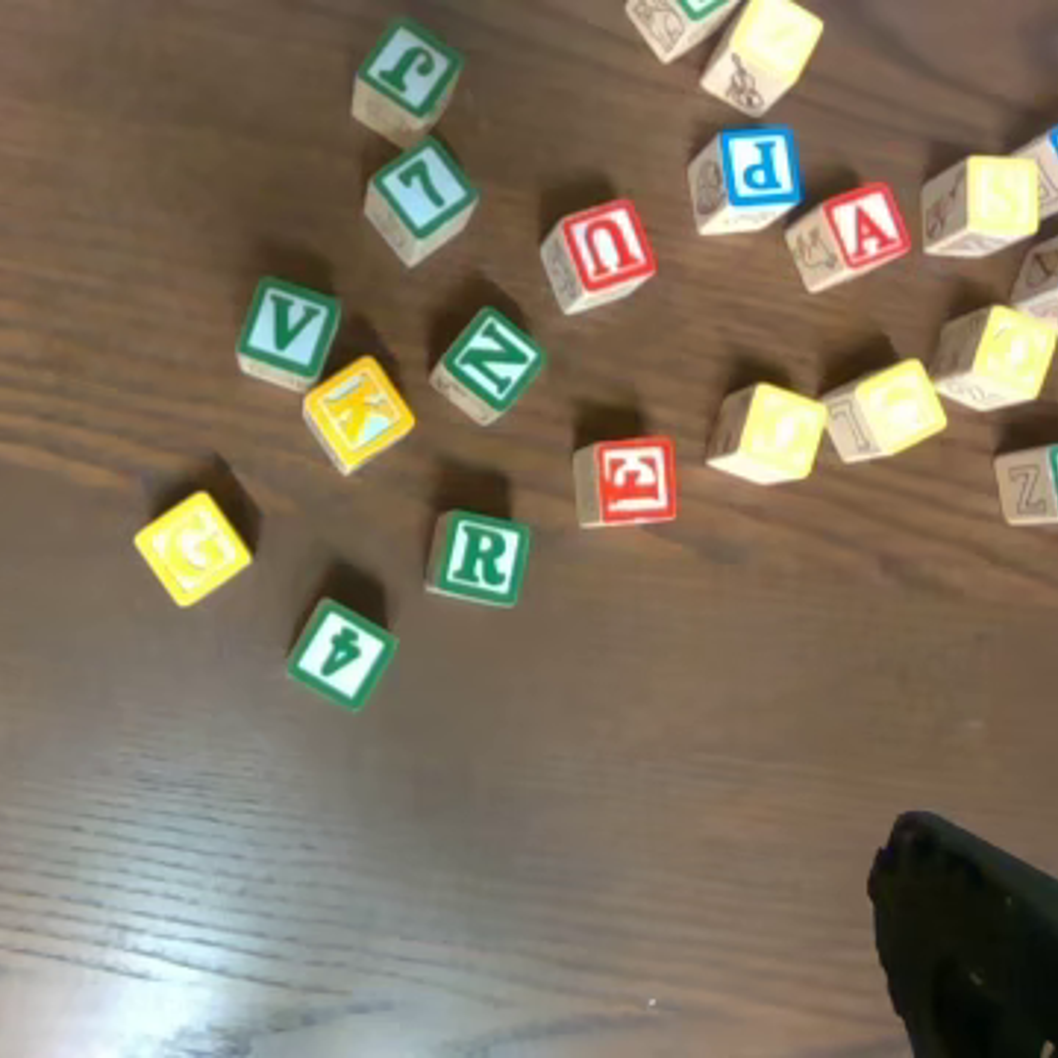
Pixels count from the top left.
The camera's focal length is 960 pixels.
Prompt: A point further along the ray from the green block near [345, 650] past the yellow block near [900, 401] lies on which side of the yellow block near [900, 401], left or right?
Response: right

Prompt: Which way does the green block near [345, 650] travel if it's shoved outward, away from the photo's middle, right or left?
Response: left

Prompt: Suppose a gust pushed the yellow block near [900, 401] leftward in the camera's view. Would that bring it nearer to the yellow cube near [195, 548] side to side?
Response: yes

